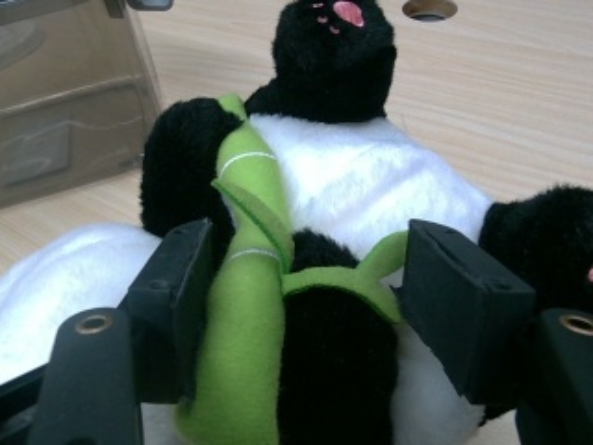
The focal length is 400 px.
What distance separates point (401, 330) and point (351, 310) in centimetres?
1.3

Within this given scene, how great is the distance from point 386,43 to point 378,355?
4.25 inches

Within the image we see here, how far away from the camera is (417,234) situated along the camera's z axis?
9.2cm

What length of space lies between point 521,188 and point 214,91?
0.776 feet

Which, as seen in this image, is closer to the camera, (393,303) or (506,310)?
(506,310)

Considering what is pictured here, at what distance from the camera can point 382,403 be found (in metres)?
0.099

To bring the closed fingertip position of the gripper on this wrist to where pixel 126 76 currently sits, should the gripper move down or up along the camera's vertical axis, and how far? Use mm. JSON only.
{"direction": "up", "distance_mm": 89}

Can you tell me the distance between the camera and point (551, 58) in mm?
324

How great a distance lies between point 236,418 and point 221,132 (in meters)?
0.092

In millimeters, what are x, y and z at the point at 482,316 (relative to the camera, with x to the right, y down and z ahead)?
(31, 16, 69)

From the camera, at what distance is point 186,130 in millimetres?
135

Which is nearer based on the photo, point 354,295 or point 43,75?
point 354,295

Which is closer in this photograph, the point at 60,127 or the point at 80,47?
the point at 80,47

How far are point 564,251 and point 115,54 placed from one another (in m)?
0.219

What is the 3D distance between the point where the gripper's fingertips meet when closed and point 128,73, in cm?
17.2

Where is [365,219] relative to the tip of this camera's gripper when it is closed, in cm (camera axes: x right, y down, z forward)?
(1.7, -0.7, 0.2)

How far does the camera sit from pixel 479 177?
10.08 inches

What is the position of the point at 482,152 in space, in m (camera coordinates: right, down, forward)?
(0.121, -0.045, 0.268)

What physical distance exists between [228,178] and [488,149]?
217 mm

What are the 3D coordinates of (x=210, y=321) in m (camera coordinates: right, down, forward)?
(-0.018, 0.021, 0.085)

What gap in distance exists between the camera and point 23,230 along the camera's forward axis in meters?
0.255

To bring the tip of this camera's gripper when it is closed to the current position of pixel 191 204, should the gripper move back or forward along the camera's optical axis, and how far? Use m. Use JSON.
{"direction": "forward", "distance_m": 0.029}

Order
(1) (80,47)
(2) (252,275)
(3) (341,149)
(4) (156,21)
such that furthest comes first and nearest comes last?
(4) (156,21), (1) (80,47), (3) (341,149), (2) (252,275)

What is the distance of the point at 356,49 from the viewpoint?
142mm

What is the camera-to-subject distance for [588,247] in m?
0.095

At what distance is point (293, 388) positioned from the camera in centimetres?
9.7

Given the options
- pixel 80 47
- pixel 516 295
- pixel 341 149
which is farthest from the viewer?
pixel 80 47
